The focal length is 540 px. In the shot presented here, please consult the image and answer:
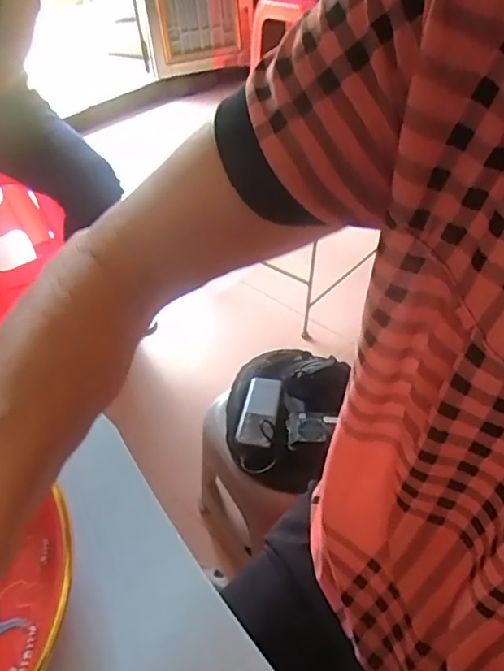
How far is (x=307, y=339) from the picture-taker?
1490 millimetres

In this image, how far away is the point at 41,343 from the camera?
243 millimetres

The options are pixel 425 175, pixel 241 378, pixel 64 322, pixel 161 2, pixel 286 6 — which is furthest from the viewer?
pixel 161 2

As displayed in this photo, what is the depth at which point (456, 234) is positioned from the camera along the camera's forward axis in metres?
0.223

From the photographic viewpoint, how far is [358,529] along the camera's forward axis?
0.362m

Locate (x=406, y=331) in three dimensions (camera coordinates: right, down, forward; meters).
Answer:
(0.074, -0.002, 0.260)

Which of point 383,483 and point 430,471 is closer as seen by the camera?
point 430,471

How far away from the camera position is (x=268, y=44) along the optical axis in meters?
2.197

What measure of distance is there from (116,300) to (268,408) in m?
0.595

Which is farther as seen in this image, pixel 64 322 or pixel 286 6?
pixel 286 6

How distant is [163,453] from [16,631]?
112.4 cm

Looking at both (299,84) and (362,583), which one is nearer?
(299,84)

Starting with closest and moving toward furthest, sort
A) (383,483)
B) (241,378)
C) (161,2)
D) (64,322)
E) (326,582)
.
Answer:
(64,322) → (383,483) → (326,582) → (241,378) → (161,2)

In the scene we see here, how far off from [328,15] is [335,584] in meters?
0.346

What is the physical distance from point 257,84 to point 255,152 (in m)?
0.027

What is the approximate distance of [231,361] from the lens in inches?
57.31

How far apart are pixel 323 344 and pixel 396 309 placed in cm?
123.0

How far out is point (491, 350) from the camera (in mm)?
214

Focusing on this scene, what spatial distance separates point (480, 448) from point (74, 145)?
1.317m

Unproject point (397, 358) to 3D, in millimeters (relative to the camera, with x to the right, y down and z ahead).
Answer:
(74, 12, 273)

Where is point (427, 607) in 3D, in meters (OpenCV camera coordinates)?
(0.107, 0.166, 0.329)

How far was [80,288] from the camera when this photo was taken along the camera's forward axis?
0.838ft

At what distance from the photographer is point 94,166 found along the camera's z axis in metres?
1.320
